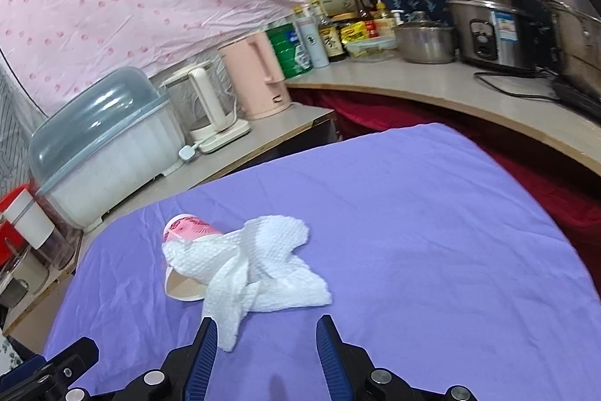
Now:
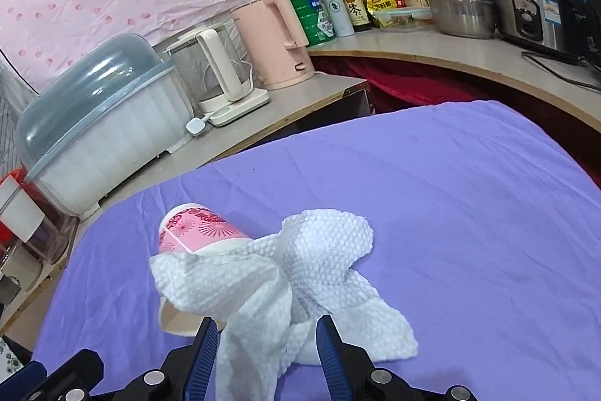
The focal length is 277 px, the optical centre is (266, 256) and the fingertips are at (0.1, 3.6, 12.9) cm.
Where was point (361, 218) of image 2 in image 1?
[299, 220]
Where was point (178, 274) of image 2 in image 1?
[180, 252]
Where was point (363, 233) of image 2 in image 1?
[300, 230]
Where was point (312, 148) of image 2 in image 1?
[277, 173]
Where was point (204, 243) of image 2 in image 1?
[196, 236]
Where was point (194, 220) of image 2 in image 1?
[189, 224]
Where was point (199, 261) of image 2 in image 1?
[193, 244]
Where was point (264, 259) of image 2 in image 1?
[232, 243]
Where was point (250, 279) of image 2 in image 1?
[223, 254]
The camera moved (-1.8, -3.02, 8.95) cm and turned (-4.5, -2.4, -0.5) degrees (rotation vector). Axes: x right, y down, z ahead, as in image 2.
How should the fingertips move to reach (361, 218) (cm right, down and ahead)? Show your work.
Match in image 1: (299, 220)
Lens distortion: too large to triangulate
Estimated depth ~ 17.1 cm
Right of the camera ~ 6.2 cm
Down from the camera ~ -2.5 cm
Offset = (right, down, depth) - fingertips = (6.2, -2.5, 17.1) - (0.1, 3.6, 12.9) = (6.1, -6.1, 4.2) cm
If I closed now, would that point be between the fingertips? no
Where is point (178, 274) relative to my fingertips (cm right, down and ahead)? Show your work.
Match in image 1: (180, 252)
Lens distortion: small
Without the rotation = (180, 252) rotated by (4.5, 2.4, 0.5) degrees = (192, 230)
Shift in y = 230 - 274 = -44 px
Pixels from centre = 230 - 256 = -26 px
Depth = (focal length * move down - pixels from centre * move ahead) / shift = (277 * (-3.02) - (-26) * 8.95) / (-44) = (-836.54 - (-232.7)) / (-44) = -603.84 / (-44) = 13.7 cm
Right of the camera = (x - centre x) * depth / focal length = (178 - 266) * 13.7 / 277 = -4.4 cm
Down from the camera = (y - centre y) * depth / focal length = (274 - 256) * 13.7 / 277 = 0.9 cm
Offset = (right, down, depth) - fingertips = (-4.4, 0.9, 13.7) - (0.1, 3.6, 12.9) = (-4.5, -2.7, 0.8) cm
If I closed now, would that point be between the fingertips? no
